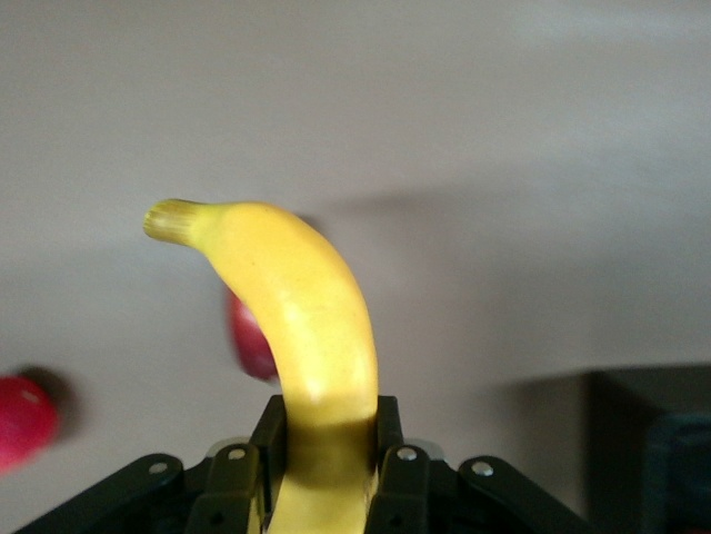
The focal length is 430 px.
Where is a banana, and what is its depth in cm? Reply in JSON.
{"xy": [300, 289], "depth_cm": 14.1}
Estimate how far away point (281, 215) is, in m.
0.154
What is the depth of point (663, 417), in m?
0.249
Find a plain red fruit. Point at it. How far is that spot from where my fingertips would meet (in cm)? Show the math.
Where the fingertips would meet: pixel (332, 434), depth ≈ 16.4 cm
Plain red fruit: pixel (28, 412), depth ≈ 33.4 cm
Forward = object depth − fingertip depth = 33.4 − 16.4 = 17.0 cm
Right of the fingertips ≈ -24.9 cm
Down from the fingertips ≈ 4.8 cm
Total distance = √(forward² + right² + down²) = √(17.0² + (-24.9)² + 4.8²) = 30.5 cm
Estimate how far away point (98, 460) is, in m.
0.378
